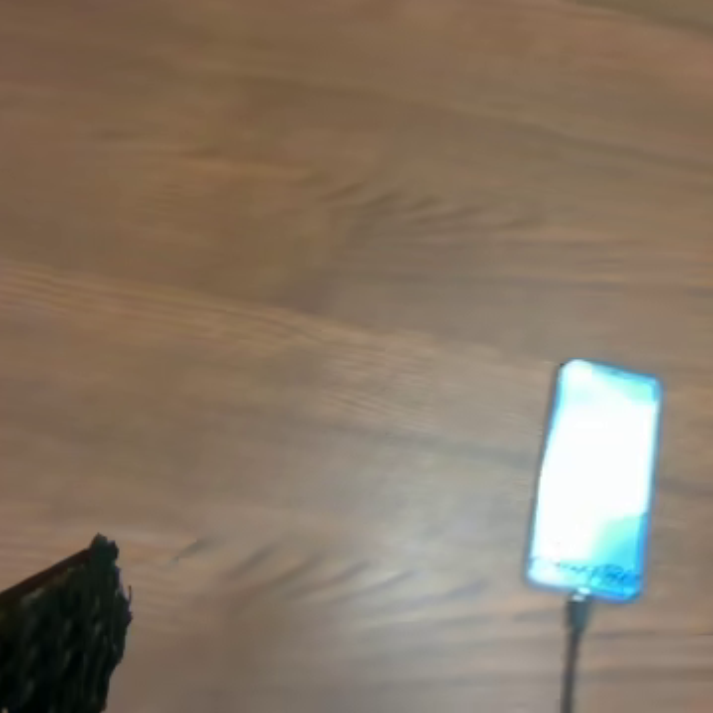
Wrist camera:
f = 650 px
1. How wide is the phone where the fingers would close on it? No need to be exact.
8 centimeters
2. How much does the phone measure along its longest side? No need to be exact.
16 centimeters
